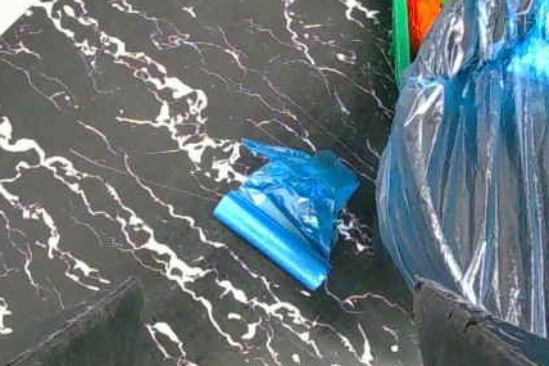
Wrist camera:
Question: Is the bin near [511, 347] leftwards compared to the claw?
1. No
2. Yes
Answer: 1.

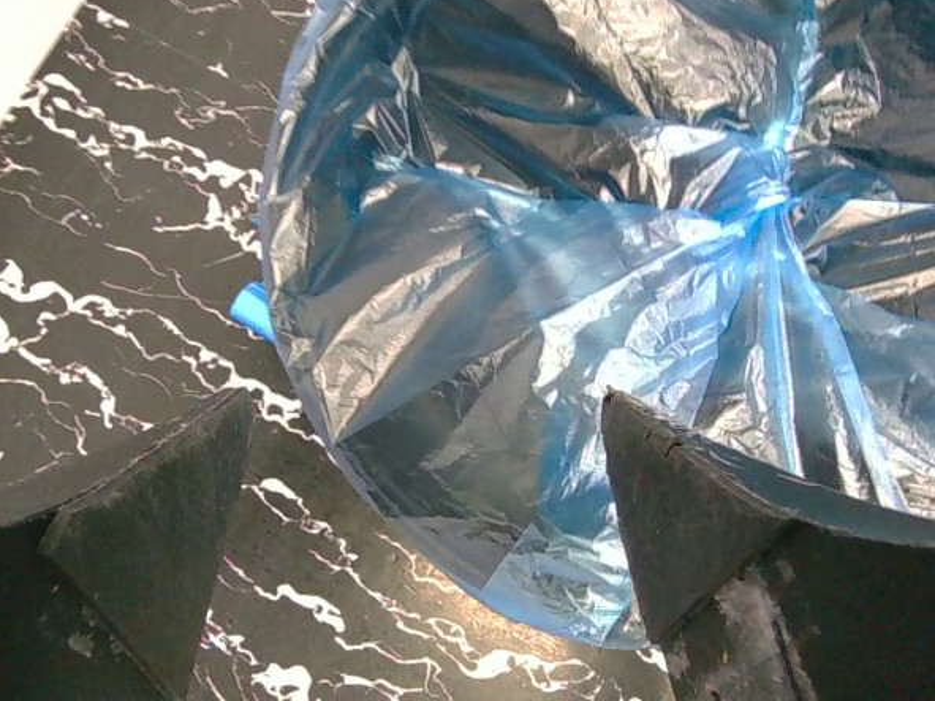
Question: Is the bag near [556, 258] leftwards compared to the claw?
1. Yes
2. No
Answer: 2.

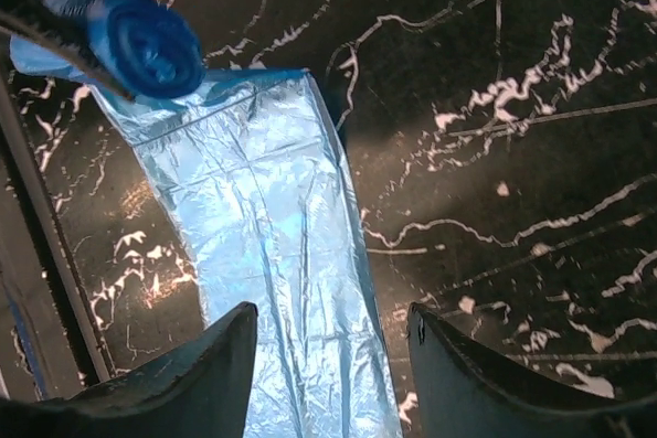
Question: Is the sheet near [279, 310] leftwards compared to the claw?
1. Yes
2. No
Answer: 1.

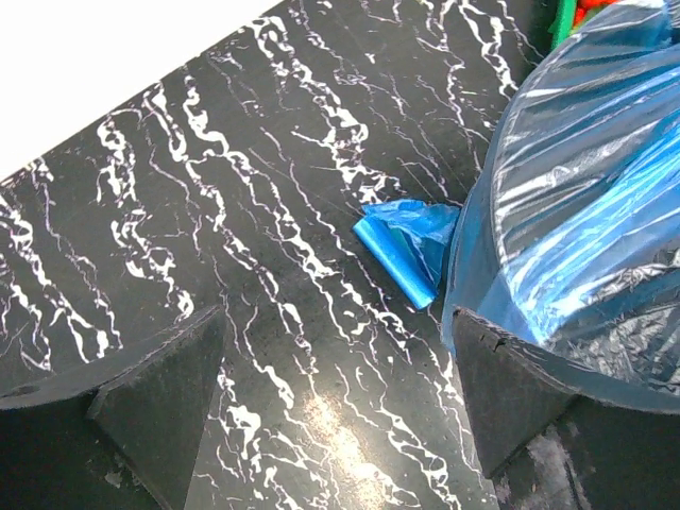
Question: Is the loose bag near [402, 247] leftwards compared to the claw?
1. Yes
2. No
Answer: 2.

